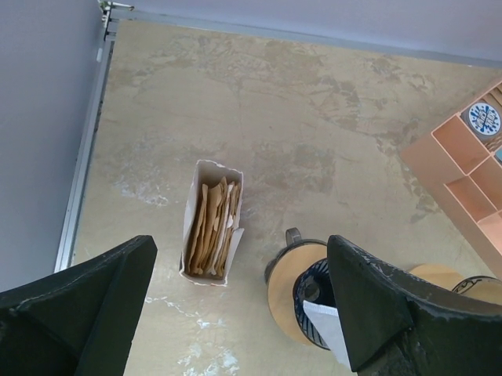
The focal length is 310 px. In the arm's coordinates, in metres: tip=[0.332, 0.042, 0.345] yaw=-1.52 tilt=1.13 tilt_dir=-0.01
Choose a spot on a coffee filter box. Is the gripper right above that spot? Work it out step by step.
Coffee filter box: at (212, 231)
Where the gripper would land: (221, 267)
Offset right in the image ≈ -0.014 m
Offset up in the image ≈ 0.043 m
Image right, in the arm's axes = (cos(yaw), sin(yaw)) = (cos(-1.52), sin(-1.52)) = (0.051, -0.999)
Image up, in the arm's axes = (-sin(yaw), cos(yaw)) = (0.999, 0.051)
Move = offset right * image right + offset up * image up = -0.014 * (0.051, -0.999) + 0.043 * (0.999, 0.051) = (0.042, 0.016) m
Target = tip + move = (0.332, 0.042) + (0.042, 0.016) = (0.374, 0.058) m
Distance to move = sqrt(0.042^2 + 0.016^2) = 0.045 m
Lined up (within 0.02 m)? 0.045 >= 0.02, so no
